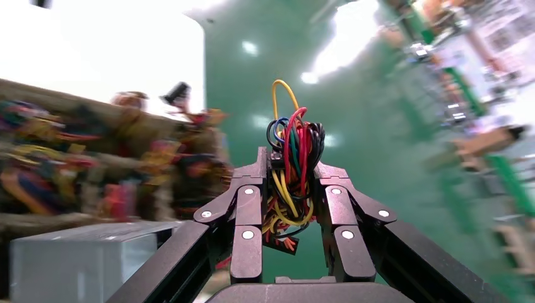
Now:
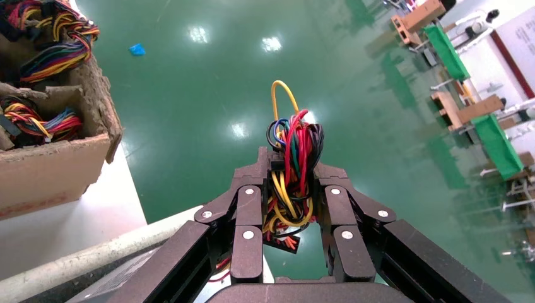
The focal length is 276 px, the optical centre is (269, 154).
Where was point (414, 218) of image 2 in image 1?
out of view
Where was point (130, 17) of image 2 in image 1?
[229, 110]
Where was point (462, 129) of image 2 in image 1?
out of view
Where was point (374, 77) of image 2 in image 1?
[443, 186]
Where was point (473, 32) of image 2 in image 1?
out of view
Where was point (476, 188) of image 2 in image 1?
out of view
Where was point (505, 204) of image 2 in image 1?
out of view
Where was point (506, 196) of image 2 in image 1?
out of view
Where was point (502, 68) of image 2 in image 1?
out of view
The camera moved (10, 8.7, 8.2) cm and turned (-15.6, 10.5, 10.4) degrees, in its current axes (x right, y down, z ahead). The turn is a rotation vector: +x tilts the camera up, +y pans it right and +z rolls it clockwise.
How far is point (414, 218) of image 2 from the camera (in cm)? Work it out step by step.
In image 1: out of view, so can't triangulate
Depth by eye ≈ 299.3 cm
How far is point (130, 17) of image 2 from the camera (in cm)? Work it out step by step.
In image 1: (229, 110)
Lens distortion: small
Corrected for the turn = (229, 110) rotated by (15.6, -10.5, -10.4) degrees = (154, 37)
Parallax in x = 154 − 130 = 24 px
Pixels from centre = 154 − 269 = -115 px
Depth = (focal length × move right − pixels from centre × move ahead) ÷ parallax = (276 × 10 − (-115) × 8.2) ÷ 24 = (2760 − (-943)) ÷ 24 = 3703 ÷ 24 = 154.3 cm
